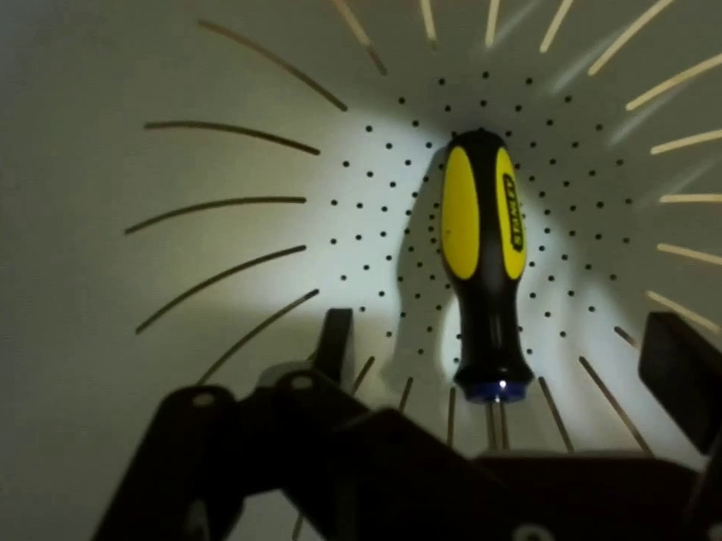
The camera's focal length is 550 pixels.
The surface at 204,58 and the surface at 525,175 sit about 0.127 metres from each other.
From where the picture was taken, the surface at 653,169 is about 0.200 metres away.
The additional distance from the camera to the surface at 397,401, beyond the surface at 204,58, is 0.090 metres.
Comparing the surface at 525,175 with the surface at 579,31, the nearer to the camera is the surface at 579,31.
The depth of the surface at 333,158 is 0.210 metres.
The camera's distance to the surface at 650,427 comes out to 0.208 metres.
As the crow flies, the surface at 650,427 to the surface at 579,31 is 0.149 metres.
